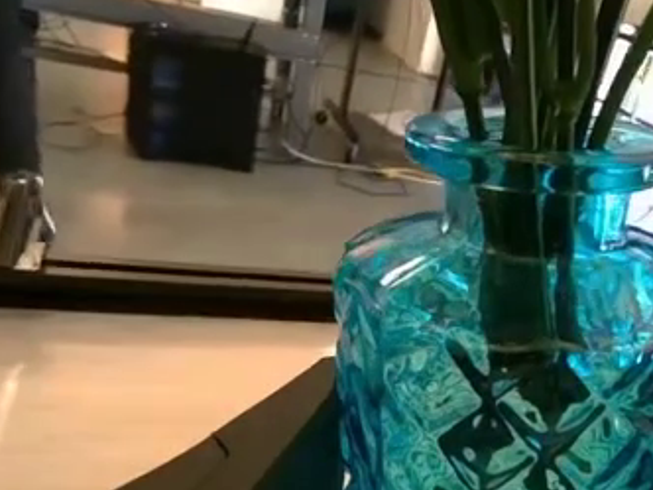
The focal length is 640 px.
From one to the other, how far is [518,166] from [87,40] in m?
3.252

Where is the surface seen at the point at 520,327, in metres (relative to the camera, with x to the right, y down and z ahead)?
(0.024, 0.010, 0.075)

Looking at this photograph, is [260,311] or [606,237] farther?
[260,311]

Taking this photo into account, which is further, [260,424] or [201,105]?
[201,105]

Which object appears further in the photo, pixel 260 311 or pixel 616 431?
pixel 260 311

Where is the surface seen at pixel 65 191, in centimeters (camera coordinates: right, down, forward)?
(-85.9, -17.3, 234.8)

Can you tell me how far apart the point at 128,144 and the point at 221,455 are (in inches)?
111.52

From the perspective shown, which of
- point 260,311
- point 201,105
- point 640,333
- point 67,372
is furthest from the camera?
point 201,105

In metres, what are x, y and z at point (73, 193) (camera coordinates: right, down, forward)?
(-0.831, -0.166, 2.340)

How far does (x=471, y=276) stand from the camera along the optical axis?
0.263 ft

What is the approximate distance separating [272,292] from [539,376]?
0.248 metres

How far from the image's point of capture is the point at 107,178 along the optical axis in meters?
2.473

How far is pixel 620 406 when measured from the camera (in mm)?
74

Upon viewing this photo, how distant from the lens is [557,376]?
73 mm

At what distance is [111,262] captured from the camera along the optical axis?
31.1cm

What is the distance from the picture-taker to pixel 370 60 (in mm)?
3500

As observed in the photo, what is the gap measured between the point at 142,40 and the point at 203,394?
2.418 meters

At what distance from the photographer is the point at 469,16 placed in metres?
0.077

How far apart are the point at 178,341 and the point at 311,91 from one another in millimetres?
2810

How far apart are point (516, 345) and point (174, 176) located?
259.2 centimetres

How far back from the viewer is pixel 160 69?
2.513 metres

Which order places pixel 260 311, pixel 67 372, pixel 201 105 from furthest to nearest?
pixel 201 105
pixel 260 311
pixel 67 372

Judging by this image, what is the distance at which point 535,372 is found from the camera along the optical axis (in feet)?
0.241
